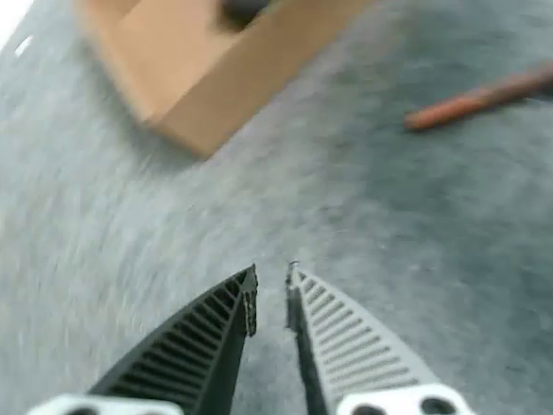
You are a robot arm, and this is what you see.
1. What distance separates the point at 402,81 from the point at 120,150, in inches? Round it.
Approximately 7 in
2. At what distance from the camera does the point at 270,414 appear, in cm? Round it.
Approximately 20 cm
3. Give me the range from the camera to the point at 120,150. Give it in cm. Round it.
Approximately 29 cm
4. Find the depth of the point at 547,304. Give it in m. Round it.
Approximately 0.16 m
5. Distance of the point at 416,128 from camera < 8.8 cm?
No
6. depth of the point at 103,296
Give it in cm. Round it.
Approximately 27 cm
